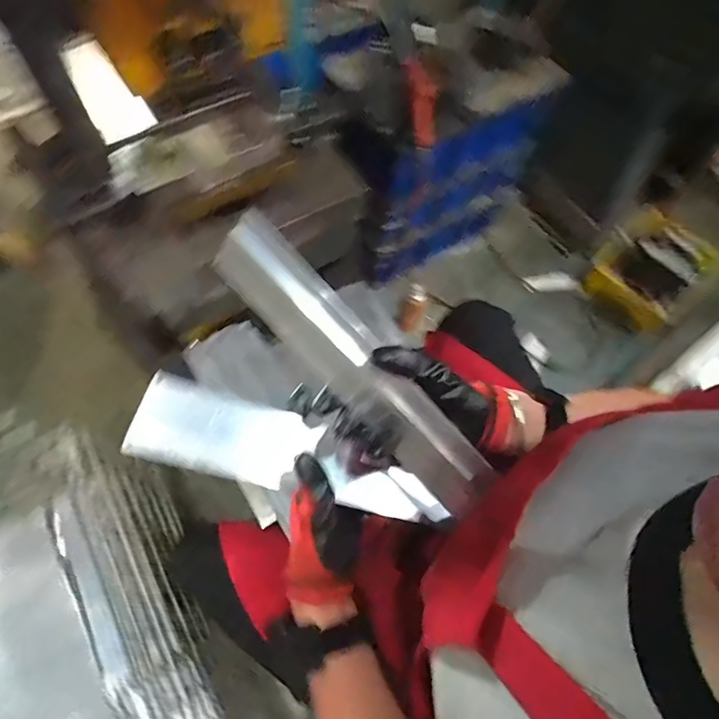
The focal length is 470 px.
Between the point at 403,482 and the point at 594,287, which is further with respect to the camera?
the point at 594,287

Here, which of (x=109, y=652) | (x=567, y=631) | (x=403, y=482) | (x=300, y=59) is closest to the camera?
(x=567, y=631)

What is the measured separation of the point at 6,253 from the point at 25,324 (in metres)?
0.18

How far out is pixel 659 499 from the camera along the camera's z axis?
0.25 metres

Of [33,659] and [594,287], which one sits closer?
[33,659]

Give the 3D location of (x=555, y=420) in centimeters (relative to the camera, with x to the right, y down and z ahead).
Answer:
(17.6, 5.4, 42.1)

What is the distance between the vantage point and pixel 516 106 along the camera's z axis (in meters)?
1.08

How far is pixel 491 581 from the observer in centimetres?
25.8

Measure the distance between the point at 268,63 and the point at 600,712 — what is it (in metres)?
1.34

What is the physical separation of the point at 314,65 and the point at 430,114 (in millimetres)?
355

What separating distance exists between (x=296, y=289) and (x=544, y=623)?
0.949ft

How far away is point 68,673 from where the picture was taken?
965 mm

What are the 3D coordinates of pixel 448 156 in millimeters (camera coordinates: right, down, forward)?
(214, -486, 1133)

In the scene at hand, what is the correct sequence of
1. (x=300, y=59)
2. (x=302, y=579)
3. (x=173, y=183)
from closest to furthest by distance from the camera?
(x=302, y=579) → (x=173, y=183) → (x=300, y=59)

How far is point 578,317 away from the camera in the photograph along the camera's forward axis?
5.118 feet

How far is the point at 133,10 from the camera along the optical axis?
41.0 cm

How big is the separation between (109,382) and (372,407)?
1.06 meters

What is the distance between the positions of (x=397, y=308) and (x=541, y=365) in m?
0.47

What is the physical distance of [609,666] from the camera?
19.5 centimetres

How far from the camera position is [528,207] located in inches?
59.31

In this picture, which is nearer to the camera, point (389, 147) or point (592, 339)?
point (389, 147)

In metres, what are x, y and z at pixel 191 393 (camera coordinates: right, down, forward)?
(-0.143, 0.029, 0.396)

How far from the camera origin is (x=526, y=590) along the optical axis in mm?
244
